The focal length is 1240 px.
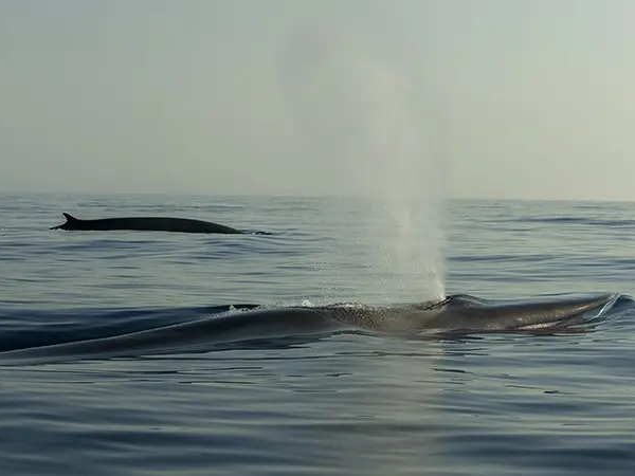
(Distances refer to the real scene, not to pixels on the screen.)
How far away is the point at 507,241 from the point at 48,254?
12245 mm

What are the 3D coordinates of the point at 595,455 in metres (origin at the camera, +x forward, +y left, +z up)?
(6.08, -1.36, -1.07)

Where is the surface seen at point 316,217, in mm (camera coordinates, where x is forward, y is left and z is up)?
(52692, 23, 879)

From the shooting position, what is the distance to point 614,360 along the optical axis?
389 inches

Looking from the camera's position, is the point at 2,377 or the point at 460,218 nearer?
the point at 2,377

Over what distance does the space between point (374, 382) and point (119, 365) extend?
1.86 m

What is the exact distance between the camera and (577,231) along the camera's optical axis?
125 ft

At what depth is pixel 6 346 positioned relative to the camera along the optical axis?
10965mm

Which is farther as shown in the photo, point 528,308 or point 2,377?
point 528,308

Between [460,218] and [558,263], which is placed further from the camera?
[460,218]

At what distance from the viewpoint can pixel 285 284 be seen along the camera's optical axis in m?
17.7

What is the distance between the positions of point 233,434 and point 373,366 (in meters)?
2.78

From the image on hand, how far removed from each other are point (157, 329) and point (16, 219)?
34.7m

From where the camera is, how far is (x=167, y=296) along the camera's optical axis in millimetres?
15555

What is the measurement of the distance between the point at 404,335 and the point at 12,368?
3693 millimetres

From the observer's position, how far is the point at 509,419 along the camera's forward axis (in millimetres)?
7042

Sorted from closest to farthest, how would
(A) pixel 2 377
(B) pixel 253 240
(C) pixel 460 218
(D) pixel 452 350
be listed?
(A) pixel 2 377
(D) pixel 452 350
(B) pixel 253 240
(C) pixel 460 218

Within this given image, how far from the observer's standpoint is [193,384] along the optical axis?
8.03m

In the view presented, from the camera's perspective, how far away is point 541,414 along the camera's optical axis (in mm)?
7244

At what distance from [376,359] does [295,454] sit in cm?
351

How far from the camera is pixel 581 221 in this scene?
48418 millimetres

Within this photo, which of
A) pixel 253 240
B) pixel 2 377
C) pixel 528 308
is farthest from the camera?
pixel 253 240

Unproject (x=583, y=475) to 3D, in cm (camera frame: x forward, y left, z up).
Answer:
(565, -121, -108)
